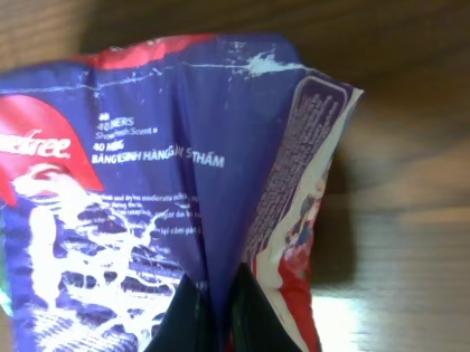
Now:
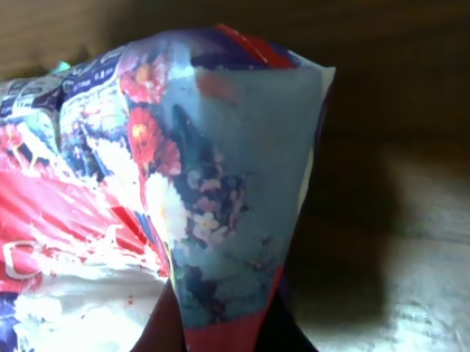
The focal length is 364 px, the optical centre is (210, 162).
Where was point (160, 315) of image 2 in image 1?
on the gripper
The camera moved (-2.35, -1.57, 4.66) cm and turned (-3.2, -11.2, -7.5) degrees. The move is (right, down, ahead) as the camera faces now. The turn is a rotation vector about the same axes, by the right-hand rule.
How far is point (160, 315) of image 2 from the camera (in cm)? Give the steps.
Same point in image 1: it moves with the camera, so can't triangulate
Estimated depth ≈ 6.6 cm
